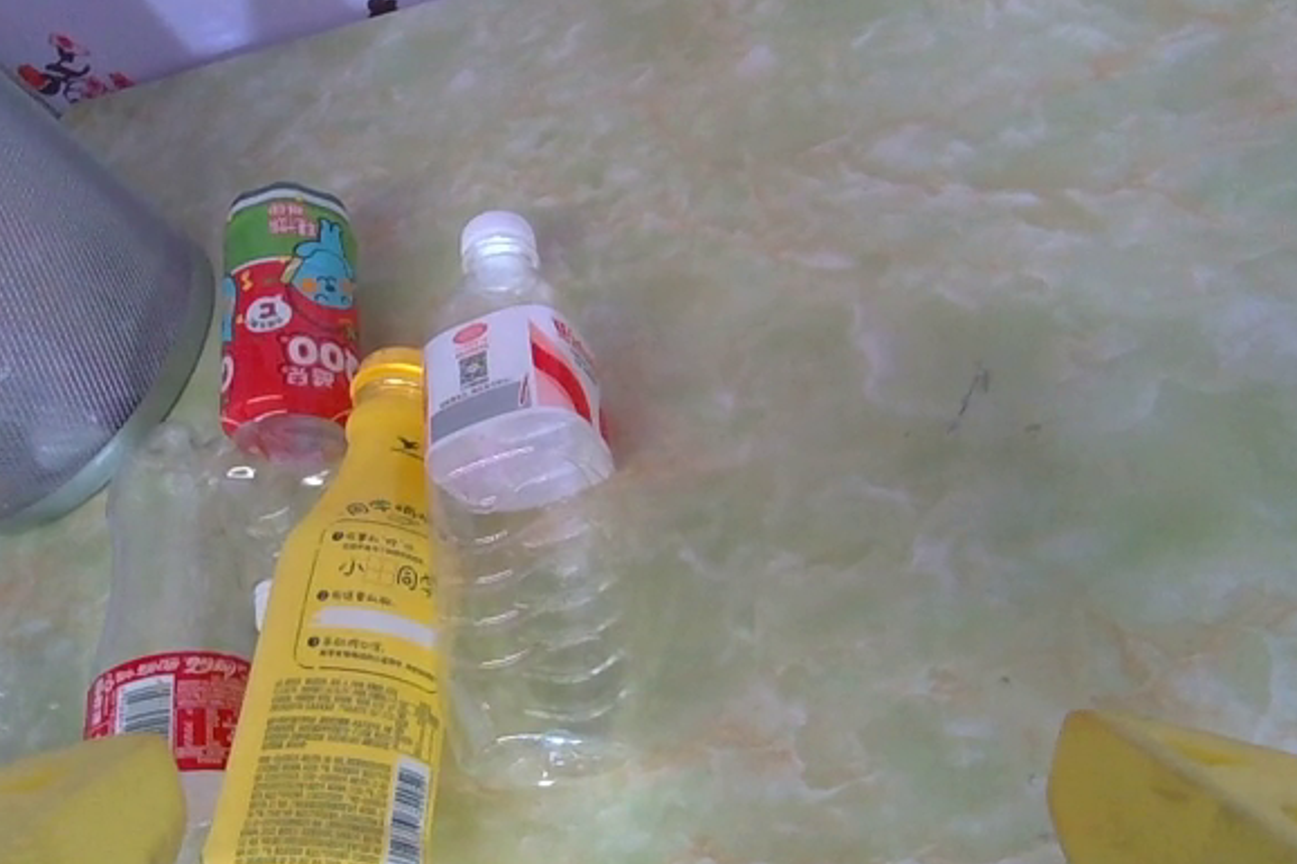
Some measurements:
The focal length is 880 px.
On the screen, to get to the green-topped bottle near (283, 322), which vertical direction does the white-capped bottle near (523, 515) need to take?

up

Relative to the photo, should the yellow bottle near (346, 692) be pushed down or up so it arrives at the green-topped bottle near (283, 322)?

up

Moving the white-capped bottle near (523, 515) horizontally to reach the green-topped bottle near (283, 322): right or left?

left

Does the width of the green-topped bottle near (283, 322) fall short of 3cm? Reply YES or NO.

NO

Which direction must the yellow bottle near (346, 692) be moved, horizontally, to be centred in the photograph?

right

